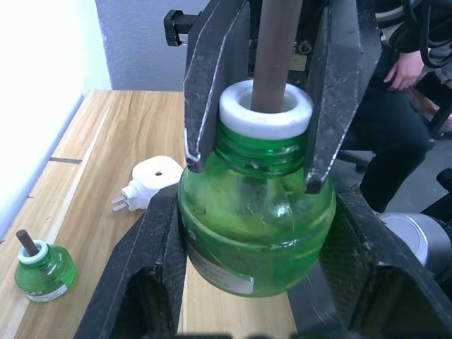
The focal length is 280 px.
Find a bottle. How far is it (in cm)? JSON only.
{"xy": [256, 231], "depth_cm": 6.3}
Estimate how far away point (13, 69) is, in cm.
33.4
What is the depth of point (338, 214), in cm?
7.3
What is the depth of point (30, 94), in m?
0.366
